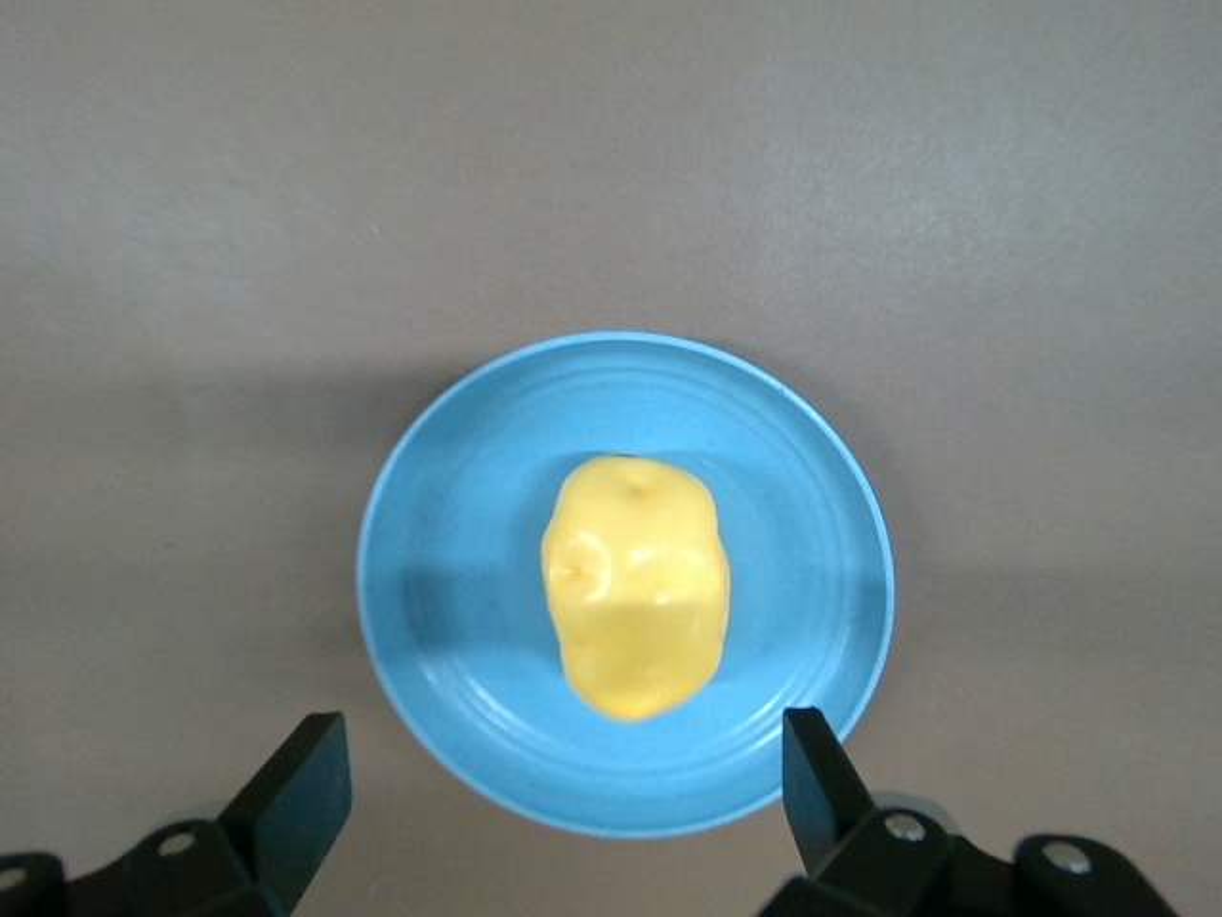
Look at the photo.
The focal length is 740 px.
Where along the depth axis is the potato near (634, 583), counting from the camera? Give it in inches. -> 9.3 in
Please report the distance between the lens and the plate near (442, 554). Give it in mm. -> 290 mm
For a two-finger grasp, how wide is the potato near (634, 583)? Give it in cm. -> 6.1 cm
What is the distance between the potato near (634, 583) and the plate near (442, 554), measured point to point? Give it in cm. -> 9.2 cm
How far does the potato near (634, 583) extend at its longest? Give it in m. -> 0.088 m
